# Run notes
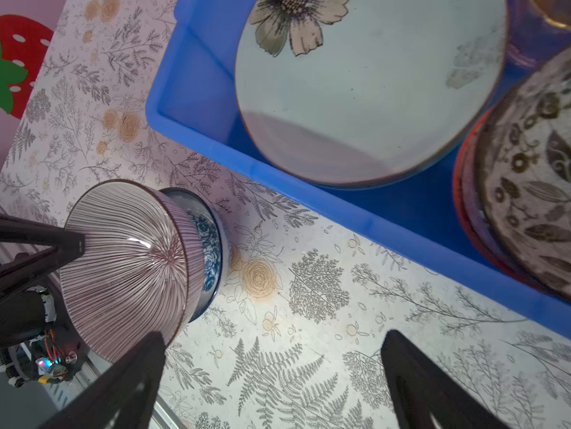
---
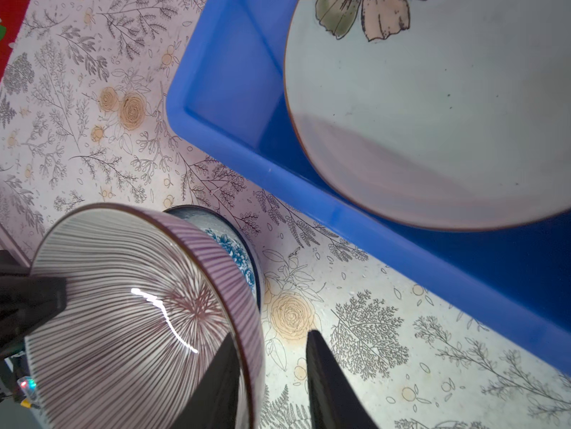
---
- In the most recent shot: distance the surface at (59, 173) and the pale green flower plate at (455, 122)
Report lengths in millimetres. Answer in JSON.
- {"estimate_mm": 411}
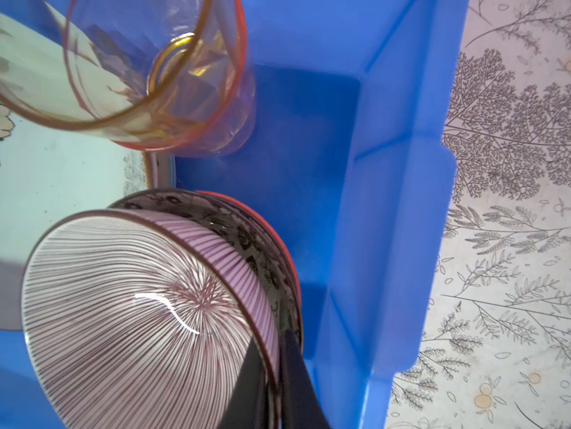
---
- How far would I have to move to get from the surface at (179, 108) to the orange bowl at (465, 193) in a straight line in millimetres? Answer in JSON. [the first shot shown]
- {"estimate_mm": 209}
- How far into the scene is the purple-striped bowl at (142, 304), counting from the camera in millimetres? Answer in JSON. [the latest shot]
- {"estimate_mm": 133}
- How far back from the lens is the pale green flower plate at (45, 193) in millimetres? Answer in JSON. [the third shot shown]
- {"estimate_mm": 171}
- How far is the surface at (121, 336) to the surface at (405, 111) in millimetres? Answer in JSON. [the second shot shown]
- {"estimate_mm": 209}
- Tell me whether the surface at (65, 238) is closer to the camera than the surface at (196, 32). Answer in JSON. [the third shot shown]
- {"estimate": false}
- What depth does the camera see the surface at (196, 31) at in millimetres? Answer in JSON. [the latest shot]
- {"estimate_mm": 61}
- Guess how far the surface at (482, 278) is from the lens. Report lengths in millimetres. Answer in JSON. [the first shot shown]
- {"estimate_mm": 114}
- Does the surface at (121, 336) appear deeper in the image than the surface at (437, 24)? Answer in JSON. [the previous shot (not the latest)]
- {"estimate": false}
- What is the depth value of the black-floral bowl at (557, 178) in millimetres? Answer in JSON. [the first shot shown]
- {"estimate_mm": 151}
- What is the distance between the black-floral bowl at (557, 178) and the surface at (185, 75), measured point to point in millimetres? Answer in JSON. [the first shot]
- {"estimate_mm": 259}
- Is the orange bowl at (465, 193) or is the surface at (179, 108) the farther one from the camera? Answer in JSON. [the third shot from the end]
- {"estimate": "surface at (179, 108)"}
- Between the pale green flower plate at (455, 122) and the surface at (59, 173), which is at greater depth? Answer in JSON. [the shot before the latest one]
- {"estimate": "surface at (59, 173)"}
